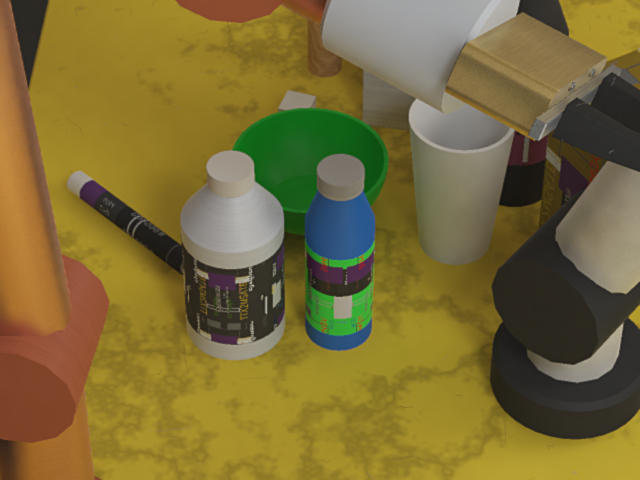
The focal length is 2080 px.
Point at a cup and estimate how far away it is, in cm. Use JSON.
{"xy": [457, 179], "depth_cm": 139.1}
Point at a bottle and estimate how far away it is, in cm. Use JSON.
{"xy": [339, 257], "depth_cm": 133.8}
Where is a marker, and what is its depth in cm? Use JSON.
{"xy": [127, 219], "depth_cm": 146.8}
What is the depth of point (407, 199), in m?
1.51
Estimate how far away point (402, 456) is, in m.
1.33
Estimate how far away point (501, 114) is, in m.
0.97
